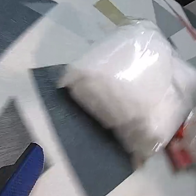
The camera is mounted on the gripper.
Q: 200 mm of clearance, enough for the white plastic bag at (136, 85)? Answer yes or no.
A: Yes.
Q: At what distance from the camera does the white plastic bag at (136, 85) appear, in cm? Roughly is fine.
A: 16
